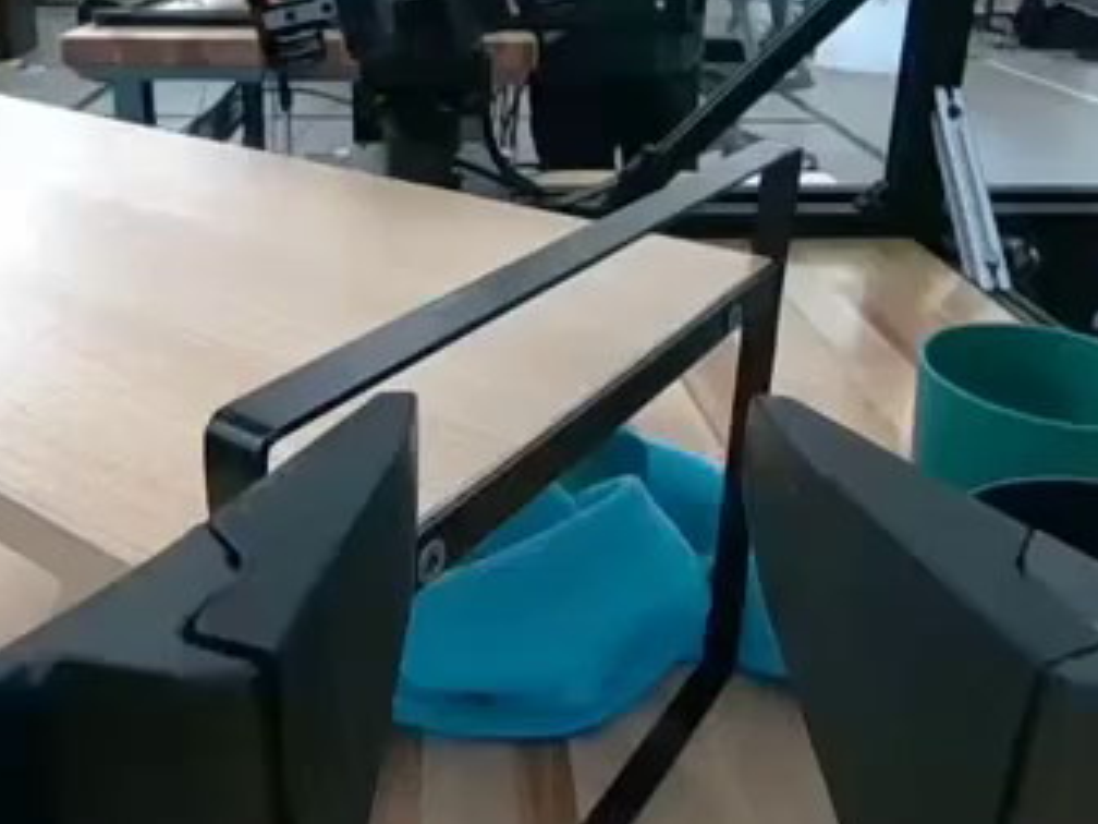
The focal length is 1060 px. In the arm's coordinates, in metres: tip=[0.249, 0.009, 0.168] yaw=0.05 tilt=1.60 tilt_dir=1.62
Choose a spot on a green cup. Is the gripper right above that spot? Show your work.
Green cup: pixel (1031, 429)
Where the gripper would land: (585, 783)
Gap right in the image ≈ 0.143 m
Gap up in the image ≈ 0.177 m
Image right, in the arm's axes = (cos(yaw), sin(yaw)) = (cos(0.05), sin(0.05)) = (0.999, 0.050)
Image up, in the arm's axes = (-sin(yaw), cos(yaw)) = (-0.050, 0.999)
Move = gap right · image right + gap up · image up = 0.143 · (0.999, 0.050) + 0.177 · (-0.050, 0.999) = (0.134, 0.184) m
Target = tip + move = (0.249, 0.009) + (0.134, 0.184) = (0.383, 0.193) m
Length of the move = √(0.134² + 0.184²) = 0.228 m
Lined up (within 0.02 m)? 0.228 ≥ 0.02, so no
